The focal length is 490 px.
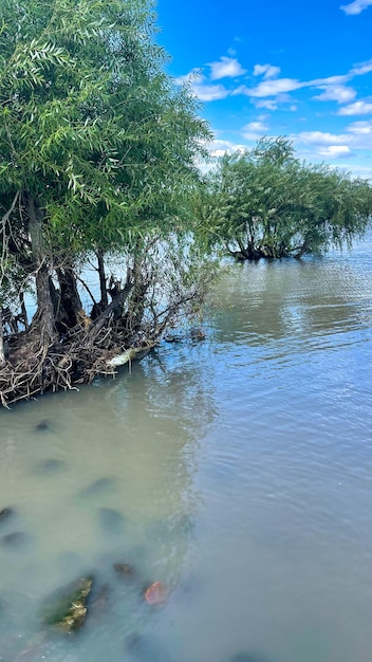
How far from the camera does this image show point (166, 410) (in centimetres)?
890

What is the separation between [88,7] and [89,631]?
26.4 feet

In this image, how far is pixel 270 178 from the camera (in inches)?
1113

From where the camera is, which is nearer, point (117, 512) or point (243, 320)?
point (117, 512)

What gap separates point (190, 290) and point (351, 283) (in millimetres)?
12516

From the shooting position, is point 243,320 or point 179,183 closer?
point 179,183

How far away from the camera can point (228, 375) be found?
409 inches

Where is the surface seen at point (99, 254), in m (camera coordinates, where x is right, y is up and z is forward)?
(-1.83, 1.63, 10.42)

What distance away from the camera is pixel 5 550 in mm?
5219

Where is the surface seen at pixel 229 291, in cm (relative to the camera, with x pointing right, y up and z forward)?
(182, 165, 2036)

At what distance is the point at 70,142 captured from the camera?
7582 millimetres

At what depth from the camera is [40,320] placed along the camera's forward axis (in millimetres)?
9695

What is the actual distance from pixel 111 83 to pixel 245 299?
1103cm

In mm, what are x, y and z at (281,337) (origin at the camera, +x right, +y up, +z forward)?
(2584, -186, 13234)

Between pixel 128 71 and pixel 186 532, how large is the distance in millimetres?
7934

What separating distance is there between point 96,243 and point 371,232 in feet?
149

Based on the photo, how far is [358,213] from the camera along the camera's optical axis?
33.3 metres

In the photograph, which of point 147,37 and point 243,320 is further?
point 243,320

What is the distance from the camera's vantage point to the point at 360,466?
6723 mm

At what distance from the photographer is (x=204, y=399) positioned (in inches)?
366

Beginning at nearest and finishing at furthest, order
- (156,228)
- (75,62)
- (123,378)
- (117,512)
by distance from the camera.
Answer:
(117,512) < (75,62) < (156,228) < (123,378)

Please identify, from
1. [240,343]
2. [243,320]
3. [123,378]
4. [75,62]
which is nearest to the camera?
[75,62]

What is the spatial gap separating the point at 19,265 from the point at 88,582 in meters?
6.29
